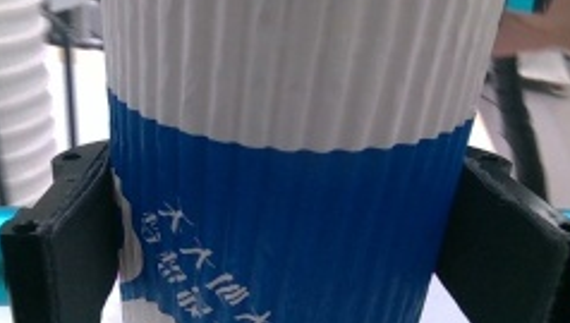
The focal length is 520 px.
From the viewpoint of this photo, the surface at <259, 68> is 6.2 centimetres away.
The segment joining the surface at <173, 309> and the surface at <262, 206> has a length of 2.5 centimetres.
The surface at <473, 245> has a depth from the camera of 8.9 centimetres.
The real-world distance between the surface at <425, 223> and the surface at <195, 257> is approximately 3.5 centimetres.
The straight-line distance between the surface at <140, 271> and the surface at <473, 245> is 5.5 centimetres.
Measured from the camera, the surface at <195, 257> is 7.5 centimetres away.
